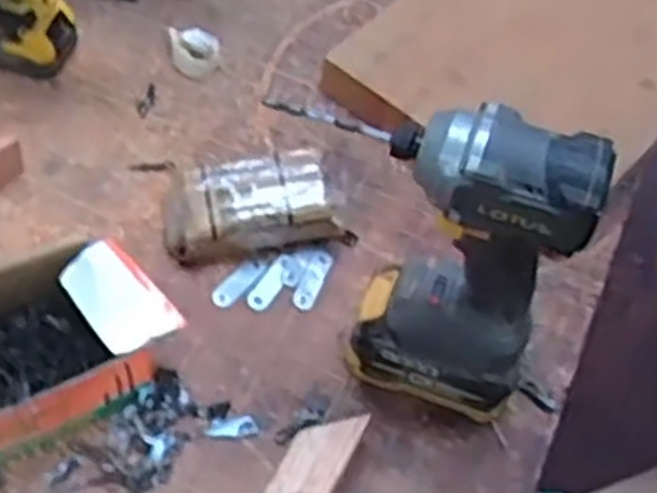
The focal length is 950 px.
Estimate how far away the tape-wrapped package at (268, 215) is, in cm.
74.2
